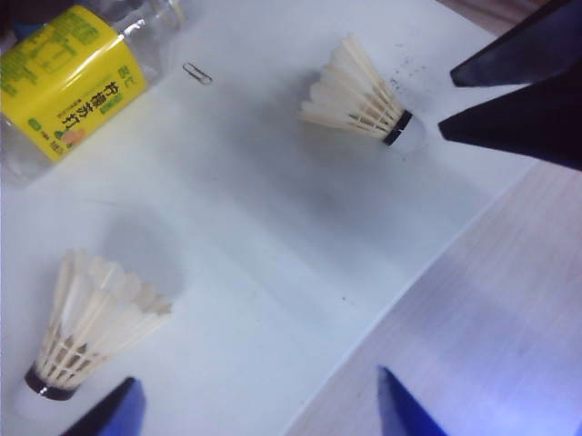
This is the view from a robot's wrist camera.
The yellow label at column 74, row 73, left or right of the fingertips, and how much in meters?

left: 0.130

If I wanted my jaws lined up with the shuttlecock at column 352, row 99, how far would I slide sideways in meters?

right: 0.042

What would it take, sideways and vertically, for the arm to point at the paper clip at column 191, row 68 in meters?

left: 0.078 and up: 0.025

if the hand moves 0.12 m straight ahead, does it still fall short of the shuttlecock at column 352, row 99
(yes/no)

Yes.

Along the line the hand is pointing, how far ahead of the fingertips does the yellow label at column 74, row 73 lie in meters? Just the number.

0.198

How big a vertical shift, in the gripper's frame, aims the gripper at the yellow label at column 74, row 73 in meters?

up: 0.035

